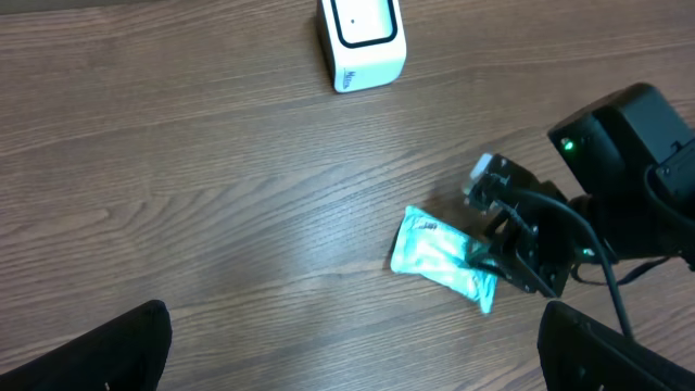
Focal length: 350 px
depth of point (185, 297)
Tell me briefly. Approximately 382 mm.
Estimate the distance that separates point (261, 230) and point (257, 189). Tell me briefly. Roughly 49 mm in a straight line.
Distance of point (589, 363) from the lens? Tell me briefly. It's 71 mm away.
How far away does point (598, 179) sit from the point where this was shot? Tell me briefly. Around 259 mm.
Please tell me the depth of point (261, 230) as seen from the camera. Tell me briefly. About 407 mm.
What distance separates point (154, 227) from the camera? Tell me briefly. Approximately 391 mm.
For this image, determine the depth of point (257, 189). Tell me briefly. 416 mm, roughly.
Let me know the depth of point (147, 211). Tell me briefly. Maybe 394 mm.
